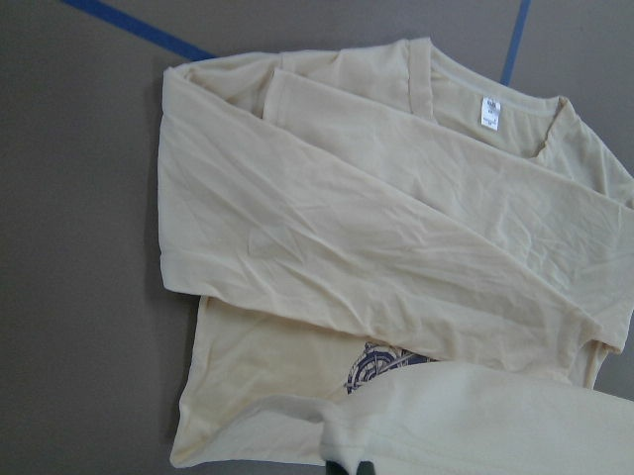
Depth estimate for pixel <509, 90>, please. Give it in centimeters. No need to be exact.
approximately 42 cm
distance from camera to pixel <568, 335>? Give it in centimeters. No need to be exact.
approximately 46 cm
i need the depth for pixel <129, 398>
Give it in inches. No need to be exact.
approximately 12 in
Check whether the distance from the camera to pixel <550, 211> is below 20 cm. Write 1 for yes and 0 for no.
0
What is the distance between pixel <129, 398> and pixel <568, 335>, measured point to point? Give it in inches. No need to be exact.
approximately 16 in
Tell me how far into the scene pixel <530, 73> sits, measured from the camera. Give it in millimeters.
approximately 428 mm
